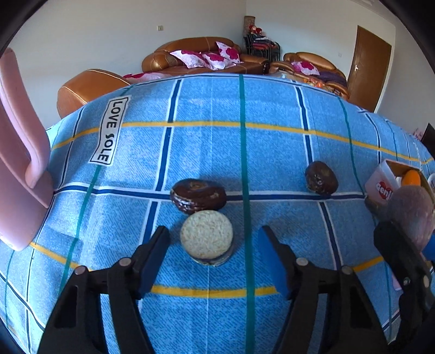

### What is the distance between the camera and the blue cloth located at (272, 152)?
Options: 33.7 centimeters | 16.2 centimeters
16.2 centimeters

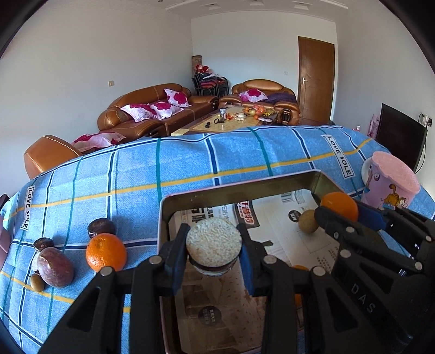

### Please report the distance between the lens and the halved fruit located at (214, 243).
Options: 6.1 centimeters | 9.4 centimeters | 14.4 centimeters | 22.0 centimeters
9.4 centimeters

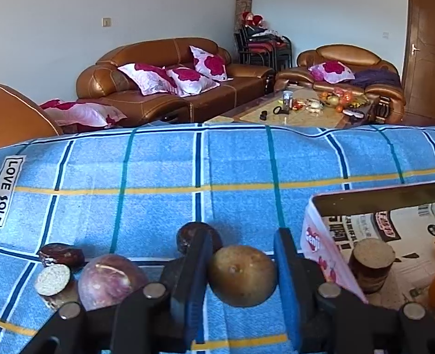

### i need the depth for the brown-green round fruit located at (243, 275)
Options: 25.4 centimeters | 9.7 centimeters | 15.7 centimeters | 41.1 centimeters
9.7 centimeters

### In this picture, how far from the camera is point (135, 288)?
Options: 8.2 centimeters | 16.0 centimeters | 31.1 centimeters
16.0 centimeters

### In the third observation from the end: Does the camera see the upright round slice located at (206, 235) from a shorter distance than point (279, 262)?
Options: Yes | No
No

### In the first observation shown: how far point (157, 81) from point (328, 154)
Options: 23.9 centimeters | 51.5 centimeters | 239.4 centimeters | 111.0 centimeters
23.9 centimeters

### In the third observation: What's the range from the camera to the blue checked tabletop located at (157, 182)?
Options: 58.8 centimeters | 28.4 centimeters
28.4 centimeters

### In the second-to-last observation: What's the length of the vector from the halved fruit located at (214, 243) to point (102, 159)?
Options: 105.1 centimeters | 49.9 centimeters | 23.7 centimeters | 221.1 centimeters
23.7 centimeters

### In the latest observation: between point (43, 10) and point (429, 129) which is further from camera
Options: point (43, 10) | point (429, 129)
point (43, 10)

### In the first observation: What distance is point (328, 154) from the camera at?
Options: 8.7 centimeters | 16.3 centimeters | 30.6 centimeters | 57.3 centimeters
16.3 centimeters

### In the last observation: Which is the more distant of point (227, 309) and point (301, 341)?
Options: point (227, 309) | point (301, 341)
point (227, 309)

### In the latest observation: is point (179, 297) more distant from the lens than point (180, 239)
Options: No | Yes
No

